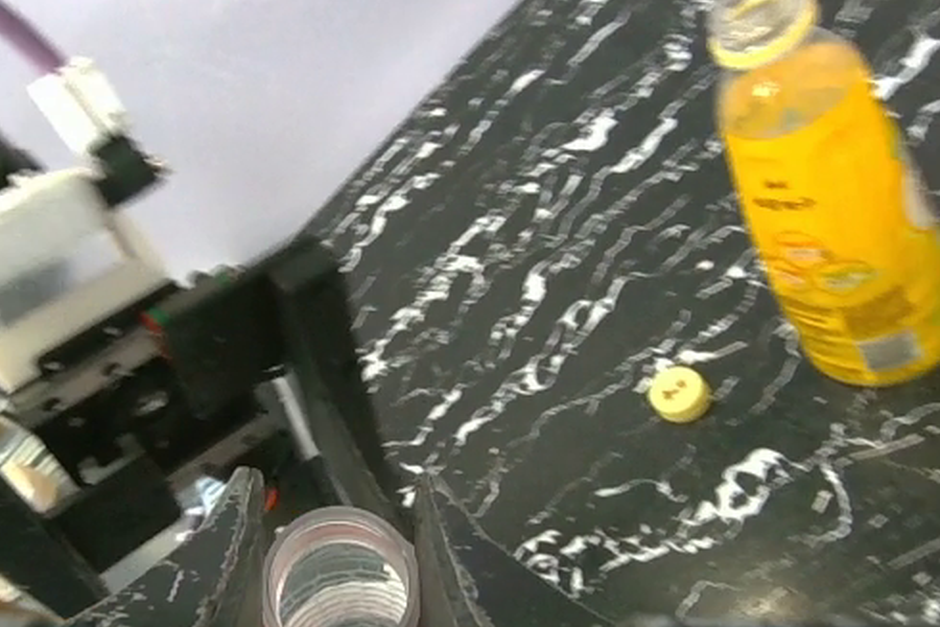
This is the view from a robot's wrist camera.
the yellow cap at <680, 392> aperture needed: 3 cm
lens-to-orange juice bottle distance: 29 cm
